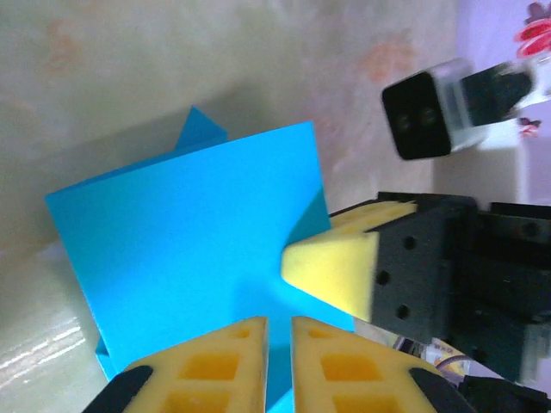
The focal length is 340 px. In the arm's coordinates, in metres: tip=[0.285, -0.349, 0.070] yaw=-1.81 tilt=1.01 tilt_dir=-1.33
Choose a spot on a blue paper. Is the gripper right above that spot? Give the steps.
Blue paper: pixel (175, 240)
Going straight down, the gripper lands at: (187, 282)
Offset right in the picture ≈ -0.004 m
Offset up in the picture ≈ 0.016 m
Picture right, in the arm's axes = (cos(yaw), sin(yaw)) = (cos(-1.81), sin(-1.81)) = (-0.237, -0.972)
Picture up, in the arm's axes = (-sin(yaw), cos(yaw)) = (0.972, -0.237)
Move = offset right × picture right + offset up × picture up = -0.004 × (-0.237, -0.972) + 0.016 × (0.972, -0.237) = (0.017, 0.000) m
Goal = tip + move = (0.285, -0.349) + (0.017, 0.000) = (0.302, -0.349) m
Distance to move = √(0.017² + 0.000²) = 0.017 m
Lined up (within 0.02 m)? 0.017 < 0.02, so yes
